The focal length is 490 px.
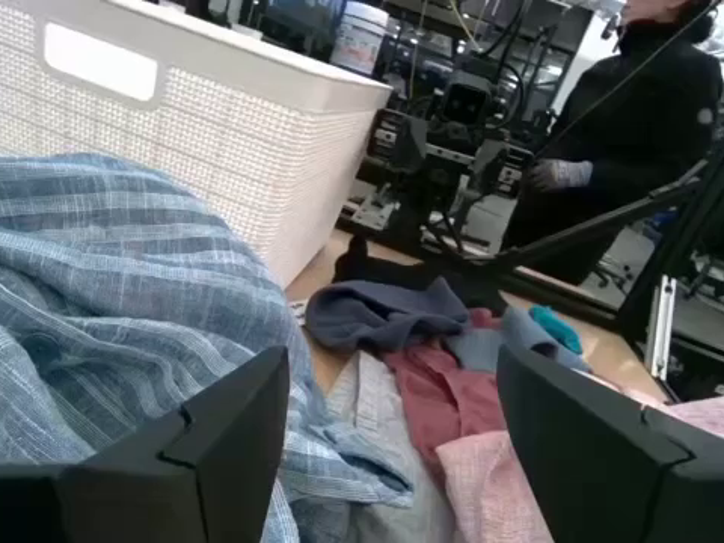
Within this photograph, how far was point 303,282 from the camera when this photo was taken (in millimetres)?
540

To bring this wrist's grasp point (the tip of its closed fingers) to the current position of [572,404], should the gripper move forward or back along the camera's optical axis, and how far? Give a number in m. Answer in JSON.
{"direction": "back", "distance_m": 0.033}

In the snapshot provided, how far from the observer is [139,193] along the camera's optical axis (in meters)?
0.24

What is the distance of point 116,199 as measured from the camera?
0.23 metres

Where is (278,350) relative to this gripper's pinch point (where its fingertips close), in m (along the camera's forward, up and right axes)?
(-0.005, 0.003, -0.024)

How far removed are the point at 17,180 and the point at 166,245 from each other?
0.226 ft

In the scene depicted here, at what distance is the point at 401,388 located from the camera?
39.9cm

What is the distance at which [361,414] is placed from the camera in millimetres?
354

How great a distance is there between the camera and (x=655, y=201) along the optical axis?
2.243 ft

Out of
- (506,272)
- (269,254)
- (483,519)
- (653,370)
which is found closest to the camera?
(483,519)

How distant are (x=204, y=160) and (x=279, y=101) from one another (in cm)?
6.6

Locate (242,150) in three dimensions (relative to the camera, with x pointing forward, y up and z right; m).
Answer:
(0.312, 0.078, -0.077)

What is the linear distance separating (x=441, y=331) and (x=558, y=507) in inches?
15.39

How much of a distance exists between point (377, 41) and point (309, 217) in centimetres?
88.5

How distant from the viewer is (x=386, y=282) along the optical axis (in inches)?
23.73

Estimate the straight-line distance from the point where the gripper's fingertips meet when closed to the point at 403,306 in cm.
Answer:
36.6

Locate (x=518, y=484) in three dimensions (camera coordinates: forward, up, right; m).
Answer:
(0.249, -0.109, 0.079)

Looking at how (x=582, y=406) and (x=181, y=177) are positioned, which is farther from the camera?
(x=181, y=177)

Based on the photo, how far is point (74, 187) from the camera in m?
0.22

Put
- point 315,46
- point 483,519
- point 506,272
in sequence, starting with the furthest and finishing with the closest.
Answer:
point 315,46
point 506,272
point 483,519

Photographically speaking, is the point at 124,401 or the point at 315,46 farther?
the point at 315,46

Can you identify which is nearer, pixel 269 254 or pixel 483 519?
pixel 483 519

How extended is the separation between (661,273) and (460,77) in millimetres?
407

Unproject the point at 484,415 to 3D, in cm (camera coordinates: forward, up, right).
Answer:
(39.0, -11.5, 9.7)

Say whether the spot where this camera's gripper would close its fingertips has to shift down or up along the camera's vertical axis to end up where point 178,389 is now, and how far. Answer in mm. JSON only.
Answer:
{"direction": "down", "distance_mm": 28}

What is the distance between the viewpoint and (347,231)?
0.75m
